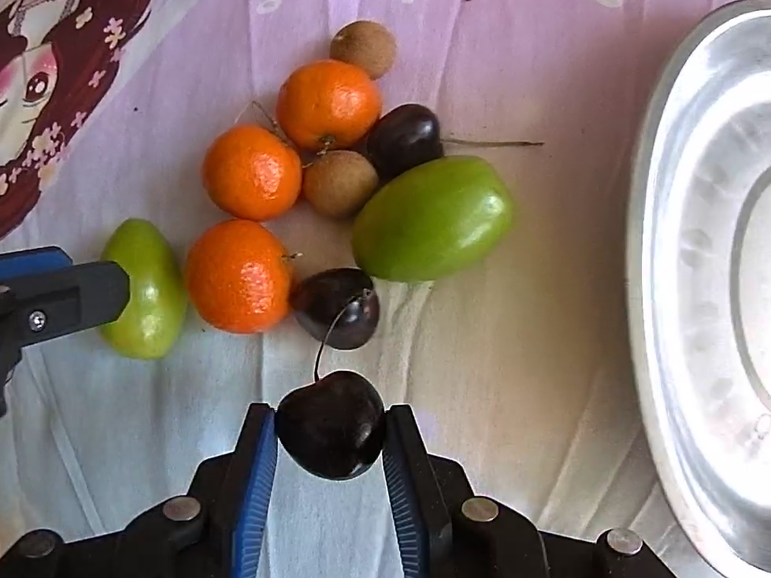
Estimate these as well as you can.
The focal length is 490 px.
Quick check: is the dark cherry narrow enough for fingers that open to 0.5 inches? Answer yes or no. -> no
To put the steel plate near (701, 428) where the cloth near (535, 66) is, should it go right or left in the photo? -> left
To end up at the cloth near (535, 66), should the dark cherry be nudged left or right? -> right
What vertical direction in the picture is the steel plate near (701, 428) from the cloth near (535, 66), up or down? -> down
